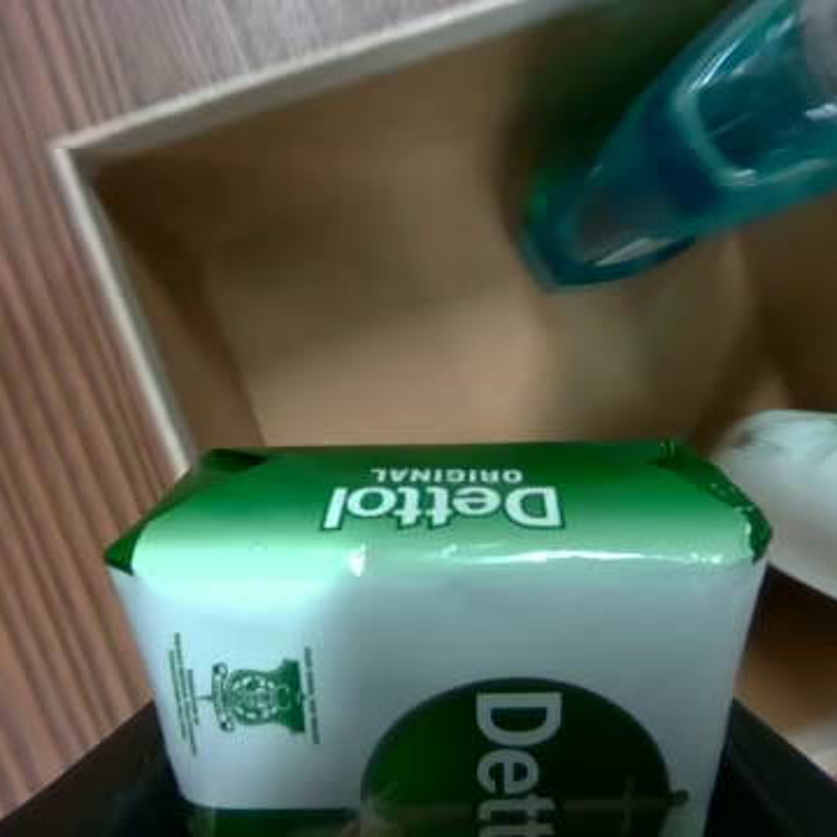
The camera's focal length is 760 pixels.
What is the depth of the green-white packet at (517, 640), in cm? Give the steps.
True size ~ 5.2 cm
Edges: (138, 640), (742, 640)
Size in pixels = 742 - 138 = 604 px
Depth = focal length * true size / size in pixels = 760 * 5.2 / 604 = 6.5 cm
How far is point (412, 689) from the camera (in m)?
0.064
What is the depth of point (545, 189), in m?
0.253
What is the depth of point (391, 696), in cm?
6.5
